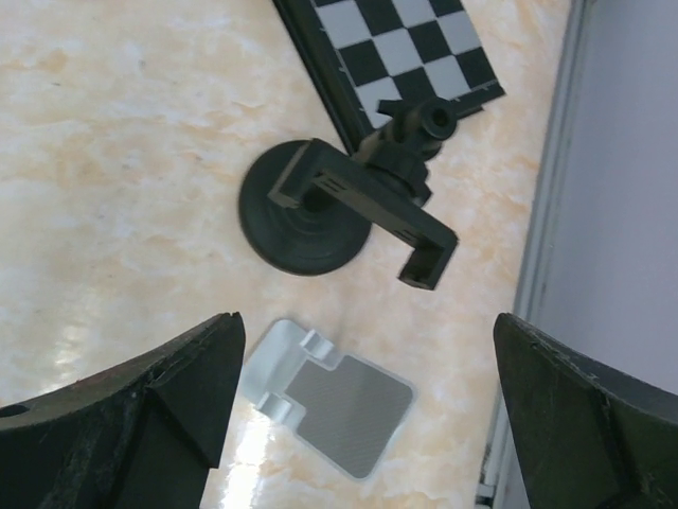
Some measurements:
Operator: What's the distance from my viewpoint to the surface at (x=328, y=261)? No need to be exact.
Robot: 38 centimetres
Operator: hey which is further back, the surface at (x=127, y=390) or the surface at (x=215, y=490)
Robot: the surface at (x=215, y=490)
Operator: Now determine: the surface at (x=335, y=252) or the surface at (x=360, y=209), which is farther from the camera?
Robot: the surface at (x=335, y=252)
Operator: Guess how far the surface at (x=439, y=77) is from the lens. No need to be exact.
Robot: 40 centimetres
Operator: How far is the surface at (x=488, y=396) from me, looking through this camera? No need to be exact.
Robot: 42 centimetres
